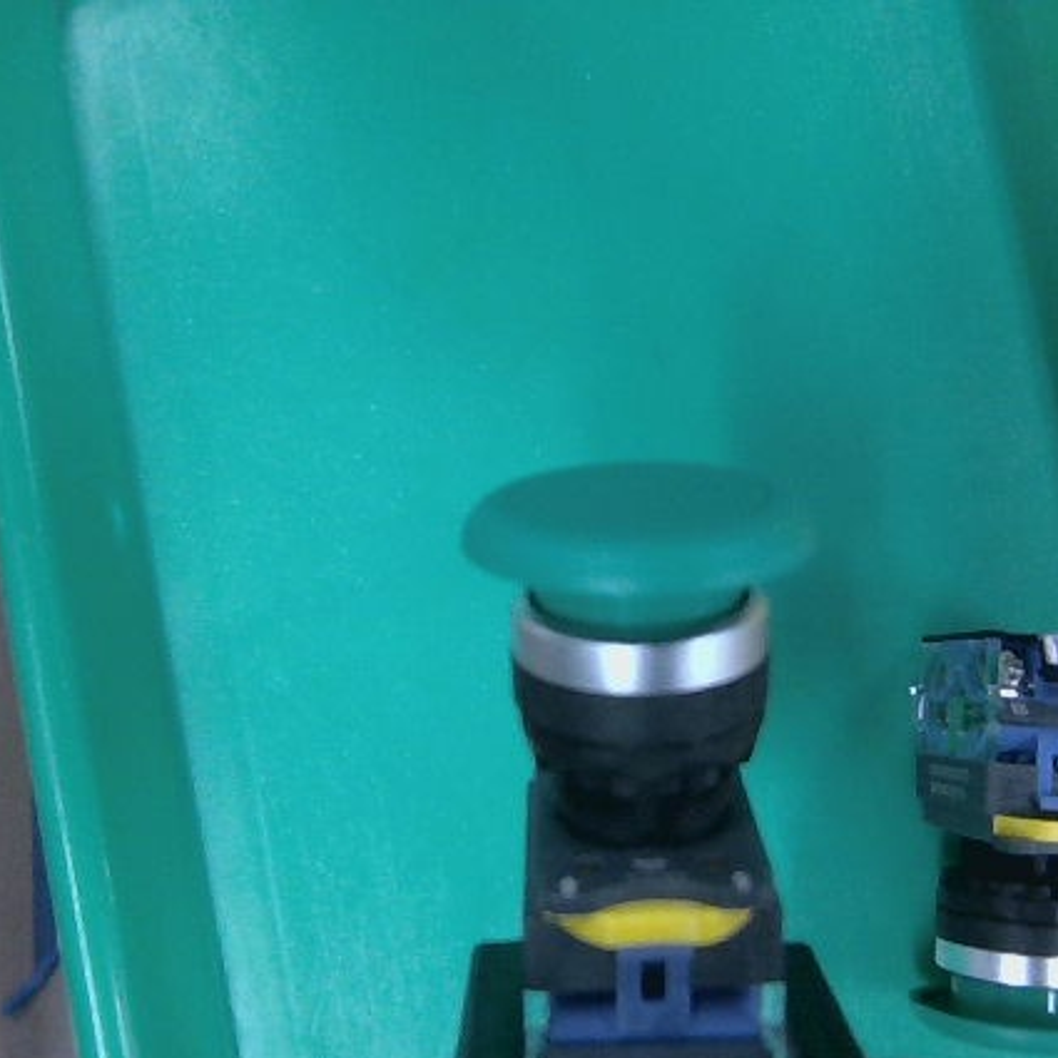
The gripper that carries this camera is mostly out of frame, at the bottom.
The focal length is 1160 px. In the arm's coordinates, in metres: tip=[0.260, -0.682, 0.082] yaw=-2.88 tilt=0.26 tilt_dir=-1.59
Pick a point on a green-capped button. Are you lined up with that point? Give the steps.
Green-capped button: at (653, 548)
Going straight down, the gripper lands at: (640, 1014)
Offset right in the picture ≈ -0.003 m
Offset up in the picture ≈ 0.057 m
Picture right, in the arm's axes = (cos(yaw), sin(yaw)) = (cos(-2.88), sin(-2.88)) = (-0.966, -0.259)
Picture up, in the arm's axes = (-sin(yaw), cos(yaw)) = (0.259, -0.966)
Move = offset right × picture right + offset up × picture up = -0.003 × (-0.966, -0.259) + 0.057 × (0.259, -0.966) = (0.018, -0.054) m
Goal = tip + move = (0.260, -0.682) + (0.018, -0.054) = (0.278, -0.736) m
Distance to move = √(0.018² + (-0.054)²) = 0.057 m
Lined up (within 0.02 m)? 0.057 ≥ 0.02, so no
